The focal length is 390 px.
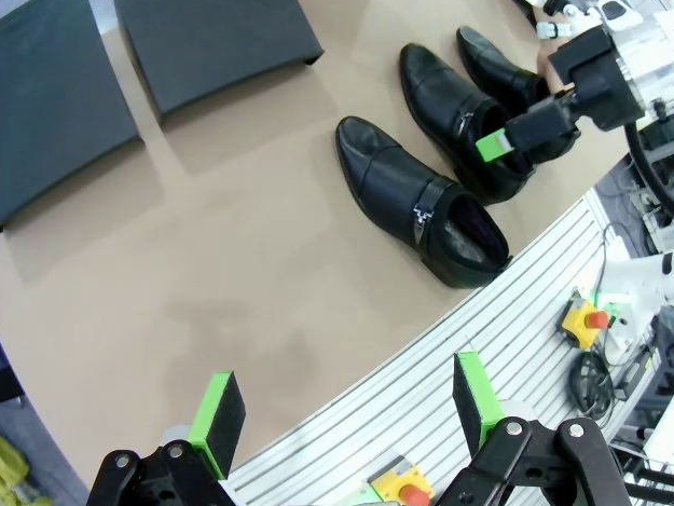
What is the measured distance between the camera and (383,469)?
1.907 feet

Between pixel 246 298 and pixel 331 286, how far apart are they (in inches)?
4.03

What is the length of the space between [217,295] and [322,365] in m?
0.148

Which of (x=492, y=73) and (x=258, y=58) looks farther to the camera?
(x=492, y=73)

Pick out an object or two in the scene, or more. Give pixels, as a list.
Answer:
- ribbed rail [448, 353]

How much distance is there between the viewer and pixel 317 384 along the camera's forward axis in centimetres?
44.3

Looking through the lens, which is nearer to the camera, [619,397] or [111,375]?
[111,375]

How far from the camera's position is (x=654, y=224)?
76.88 inches

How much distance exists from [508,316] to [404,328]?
1.039 feet

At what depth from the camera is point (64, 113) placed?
333 millimetres

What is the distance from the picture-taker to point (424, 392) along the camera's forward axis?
622mm

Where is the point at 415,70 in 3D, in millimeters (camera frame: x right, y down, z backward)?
(114, -266, -519)

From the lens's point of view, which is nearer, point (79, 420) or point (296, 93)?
point (79, 420)

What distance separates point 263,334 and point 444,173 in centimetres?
33.2

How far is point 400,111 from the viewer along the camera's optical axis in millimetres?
533

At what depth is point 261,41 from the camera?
415mm

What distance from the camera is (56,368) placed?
36.2 centimetres

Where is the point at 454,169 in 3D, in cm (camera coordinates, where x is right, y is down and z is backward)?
(17.0, -12.1, -54.0)
